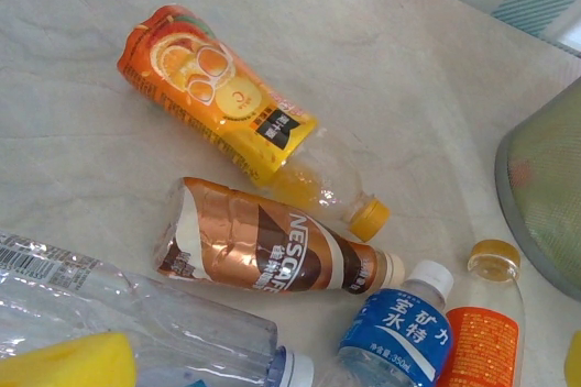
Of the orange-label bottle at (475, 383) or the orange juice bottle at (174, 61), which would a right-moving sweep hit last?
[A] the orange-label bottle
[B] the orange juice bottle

[A] the orange-label bottle

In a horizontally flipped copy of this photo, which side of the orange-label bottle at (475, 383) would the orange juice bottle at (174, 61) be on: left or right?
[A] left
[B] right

[B] right

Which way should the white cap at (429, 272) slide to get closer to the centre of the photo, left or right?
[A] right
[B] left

[B] left

